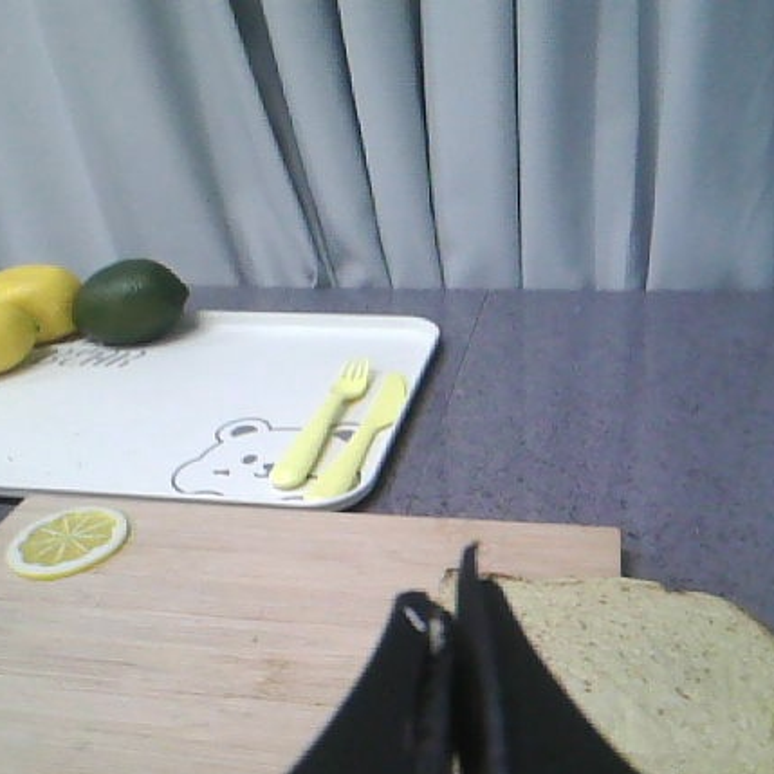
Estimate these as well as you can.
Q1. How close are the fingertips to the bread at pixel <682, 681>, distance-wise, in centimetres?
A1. 24.9

